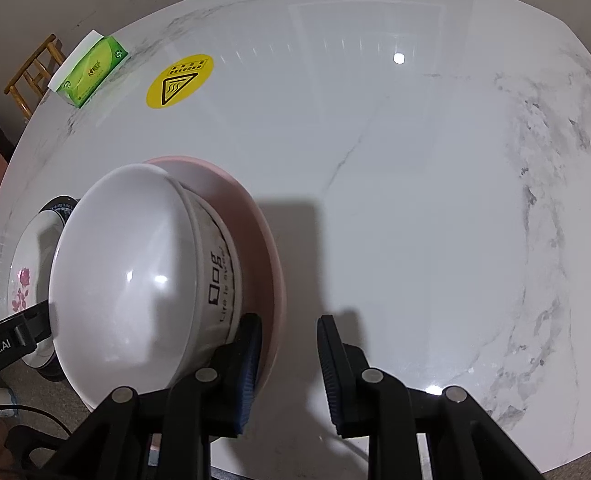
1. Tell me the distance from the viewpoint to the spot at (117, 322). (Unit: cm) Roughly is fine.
Roughly 13 centimeters from the viewpoint.
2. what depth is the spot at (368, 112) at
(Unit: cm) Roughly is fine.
Estimated at 21 centimeters.
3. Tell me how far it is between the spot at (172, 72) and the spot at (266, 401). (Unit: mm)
Looks like 381 millimeters.
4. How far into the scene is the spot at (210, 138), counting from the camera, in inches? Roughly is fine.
The depth is 9 inches.
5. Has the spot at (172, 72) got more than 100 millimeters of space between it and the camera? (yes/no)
yes
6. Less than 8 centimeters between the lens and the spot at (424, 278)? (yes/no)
no
